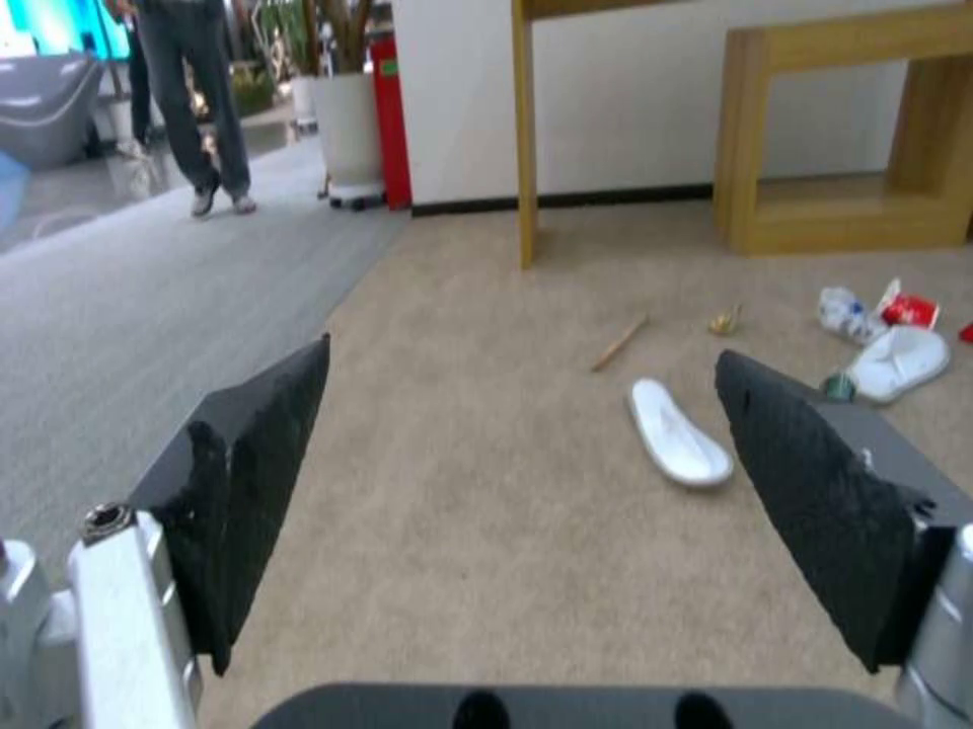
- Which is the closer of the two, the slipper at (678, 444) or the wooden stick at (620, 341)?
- The slipper is closer.
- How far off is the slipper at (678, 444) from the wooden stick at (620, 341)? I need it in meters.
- 0.345 m
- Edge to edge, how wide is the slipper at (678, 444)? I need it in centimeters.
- Best guess: 9.2 cm.
